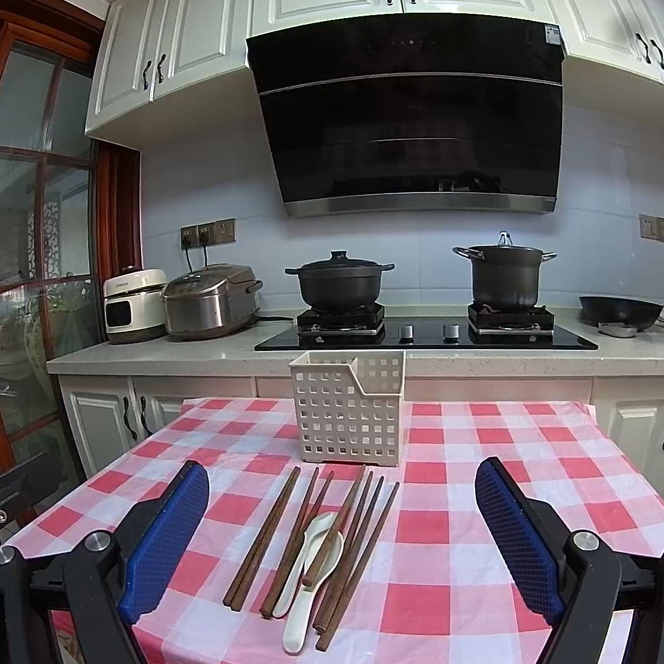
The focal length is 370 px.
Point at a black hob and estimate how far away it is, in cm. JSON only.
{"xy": [438, 339], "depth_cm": 82.4}
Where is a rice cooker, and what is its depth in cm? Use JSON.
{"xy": [134, 309], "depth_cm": 107.7}
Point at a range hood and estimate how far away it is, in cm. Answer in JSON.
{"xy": [385, 110], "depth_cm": 87.9}
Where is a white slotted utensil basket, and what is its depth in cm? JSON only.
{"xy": [348, 395], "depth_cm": 48.0}
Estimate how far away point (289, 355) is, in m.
0.79
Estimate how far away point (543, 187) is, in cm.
95.1
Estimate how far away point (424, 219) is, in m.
1.18
